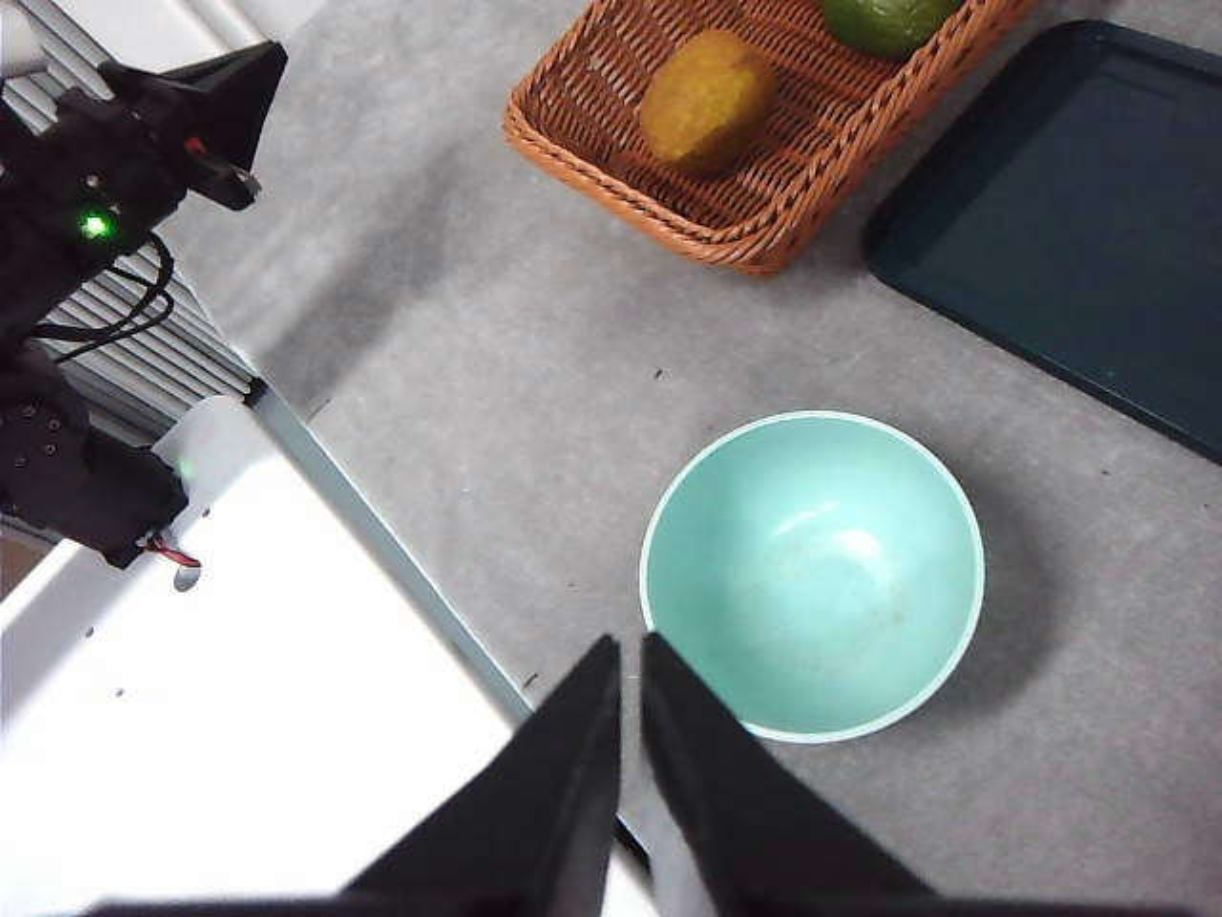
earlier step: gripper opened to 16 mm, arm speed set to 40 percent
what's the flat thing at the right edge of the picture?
a dark blue-green tray
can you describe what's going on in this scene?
a gripper's dark fingers point in from the bottom edge, near a mint green bowl on a grey tabletop. further up there's a woven basket with a yellowish-brown item and a green one in it, and a dark tray to the right. part of another black robot arm with a green light shows on the left.
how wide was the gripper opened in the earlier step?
16 mm
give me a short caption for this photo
a robot workspace with a bowl, a basket of produce and a dark tray on a grey surface.
Could a parallel gripper set to 100 mm close around the golden fruit at pixel (709, 100)? (Y/N)
Y.
